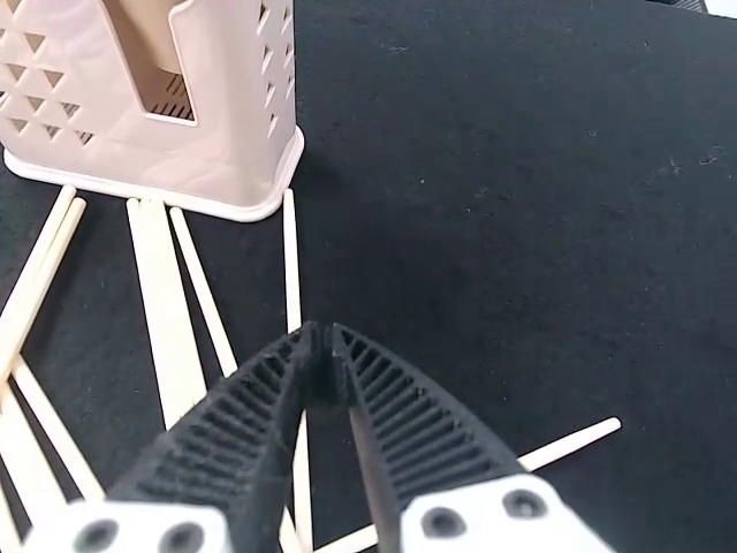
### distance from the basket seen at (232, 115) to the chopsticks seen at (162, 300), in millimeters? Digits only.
80

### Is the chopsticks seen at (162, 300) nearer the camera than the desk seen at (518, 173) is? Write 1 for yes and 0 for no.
1

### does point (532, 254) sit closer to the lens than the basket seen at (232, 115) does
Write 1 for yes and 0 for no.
0

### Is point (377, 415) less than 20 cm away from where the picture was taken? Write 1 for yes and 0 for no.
1

